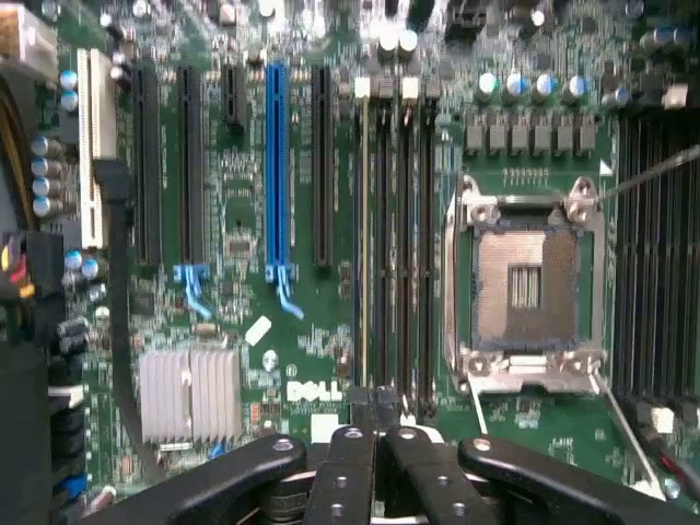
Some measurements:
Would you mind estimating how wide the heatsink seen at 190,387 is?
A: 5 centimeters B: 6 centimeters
A
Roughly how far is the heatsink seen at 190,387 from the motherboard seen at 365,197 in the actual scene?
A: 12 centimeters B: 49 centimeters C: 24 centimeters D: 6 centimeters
A
